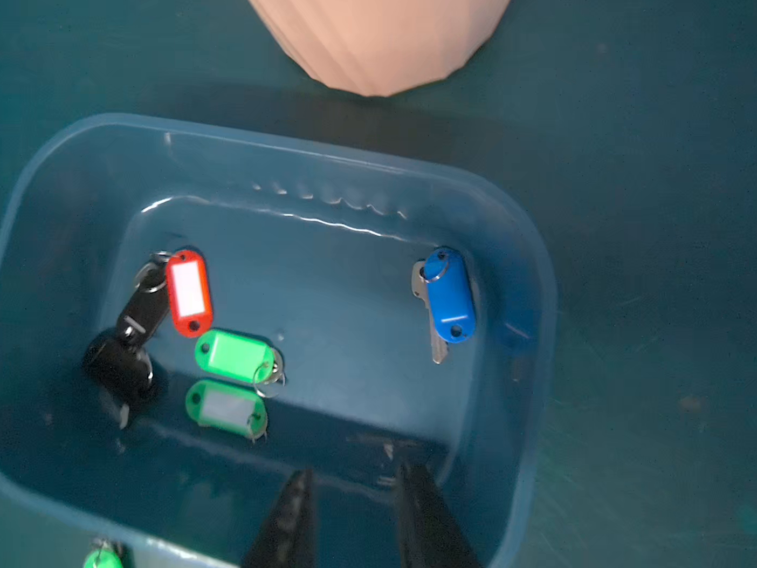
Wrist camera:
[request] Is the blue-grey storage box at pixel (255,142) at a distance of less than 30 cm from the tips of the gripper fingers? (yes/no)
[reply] Yes.
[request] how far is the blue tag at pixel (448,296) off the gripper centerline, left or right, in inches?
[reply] Just about 2.0 in right.
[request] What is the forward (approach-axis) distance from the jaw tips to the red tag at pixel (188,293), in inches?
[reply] I'd say 5.0 in.
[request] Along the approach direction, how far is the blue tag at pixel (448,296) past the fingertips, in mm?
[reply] 115 mm.
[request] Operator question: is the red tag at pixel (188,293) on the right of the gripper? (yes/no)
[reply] No.
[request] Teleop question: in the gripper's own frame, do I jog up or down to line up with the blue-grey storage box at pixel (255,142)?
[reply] The gripper should go up.
